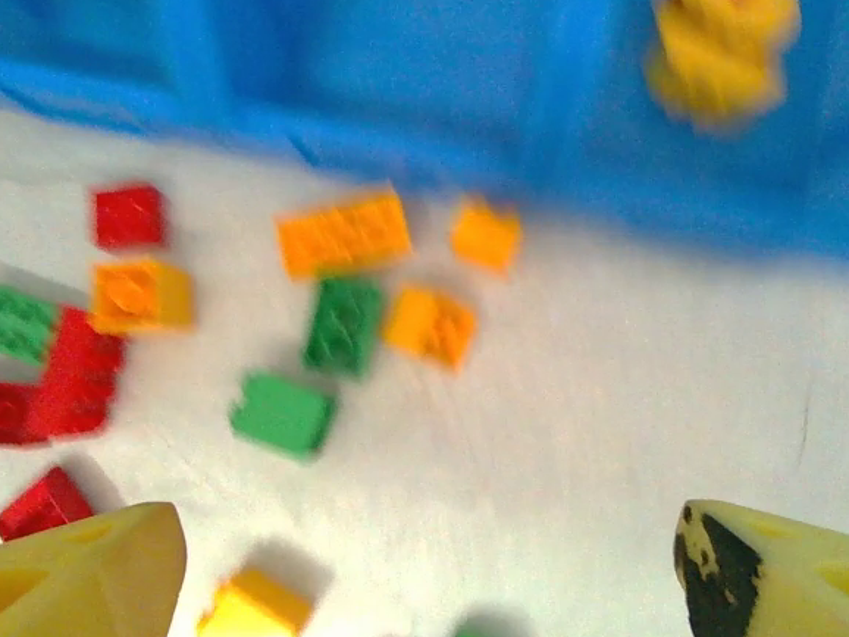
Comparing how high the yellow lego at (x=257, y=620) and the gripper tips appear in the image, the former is lower.
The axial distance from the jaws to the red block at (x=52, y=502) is 141 millimetres.
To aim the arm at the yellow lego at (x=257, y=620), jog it 74 millimetres to the left and 164 millimetres down.
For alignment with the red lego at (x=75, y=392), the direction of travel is left.
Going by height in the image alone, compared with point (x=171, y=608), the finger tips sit higher.
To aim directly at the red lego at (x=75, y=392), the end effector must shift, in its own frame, down.
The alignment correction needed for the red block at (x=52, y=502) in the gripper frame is 182 millimetres to the left and 133 millimetres down.
